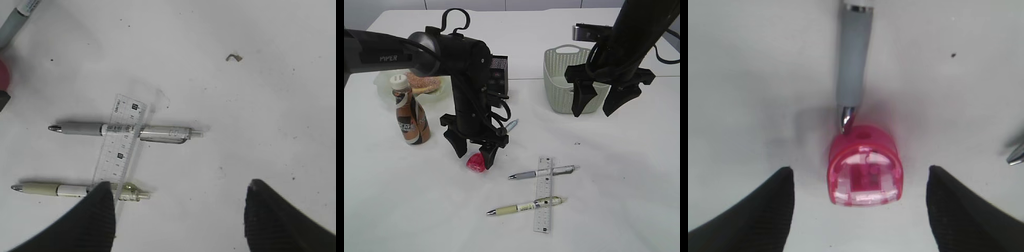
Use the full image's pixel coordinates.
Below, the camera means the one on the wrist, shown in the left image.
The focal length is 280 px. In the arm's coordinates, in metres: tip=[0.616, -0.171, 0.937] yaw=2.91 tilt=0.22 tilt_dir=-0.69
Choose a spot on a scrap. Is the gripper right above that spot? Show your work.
Scrap: at (237, 57)
Spot straight below the gripper: (205, 105)
Error right in the picture ≈ 0.025 m
Error up in the picture ≈ 0.042 m
Picture right, in the arm's axes = (cos(yaw), sin(yaw)) = (cos(2.91), sin(2.91)) = (-0.973, 0.230)
Picture up, in the arm's axes = (-sin(yaw), cos(yaw)) = (-0.230, -0.973)
Move = error right * picture right + error up * picture up = 0.025 * (-0.973, 0.230) + 0.042 * (-0.230, -0.973) = (-0.034, -0.035) m
New position = tip + move = (0.616, -0.171) + (-0.034, -0.035) = (0.582, -0.206) m
Distance to move = sqrt((-0.034)^2 + (-0.035)^2) = 0.049 m
Lined up (within 0.02 m)? 0.049 >= 0.02, so no
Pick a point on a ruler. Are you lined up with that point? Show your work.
Ruler: at (122, 142)
Spot straight below the gripper: (205, 105)
Error right in the picture ≈ -0.077 m
Error up in the picture ≈ -0.038 m
Picture right, in the arm's axes = (cos(yaw), sin(yaw)) = (cos(2.91), sin(2.91)) = (-0.973, 0.230)
Picture up, in the arm's axes = (-sin(yaw), cos(yaw)) = (-0.230, -0.973)
Move = error right * picture right + error up * picture up = -0.077 * (-0.973, 0.230) + (-0.038) * (-0.230, -0.973) = (0.084, 0.019) m
New position = tip + move = (0.616, -0.171) + (0.084, 0.019) = (0.700, -0.152) m
Distance to move = sqrt(0.084^2 + 0.019^2) = 0.086 m
Lined up (within 0.02 m)? 0.086 >= 0.02, so no
